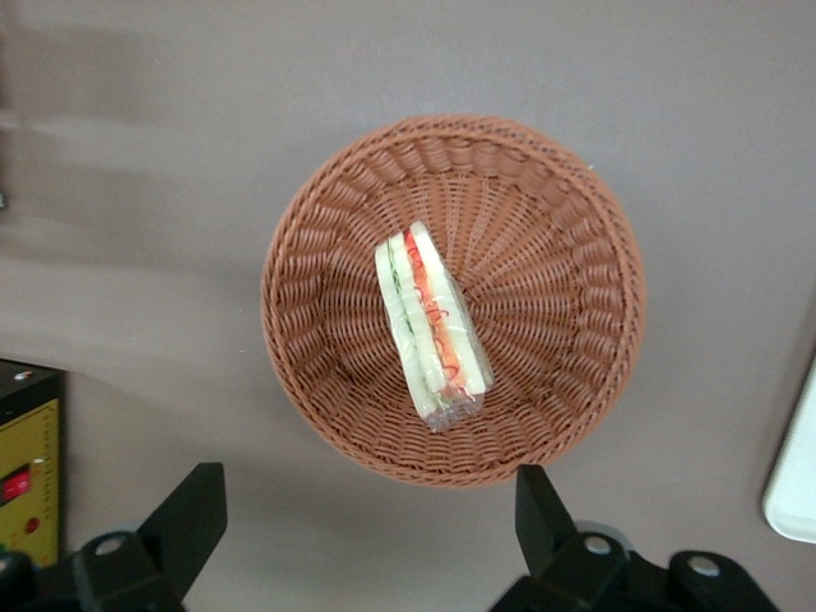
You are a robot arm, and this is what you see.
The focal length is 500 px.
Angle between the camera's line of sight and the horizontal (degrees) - 77°
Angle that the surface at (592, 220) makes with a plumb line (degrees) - 24°
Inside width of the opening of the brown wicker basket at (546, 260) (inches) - 11in
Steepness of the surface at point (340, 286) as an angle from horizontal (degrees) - 6°
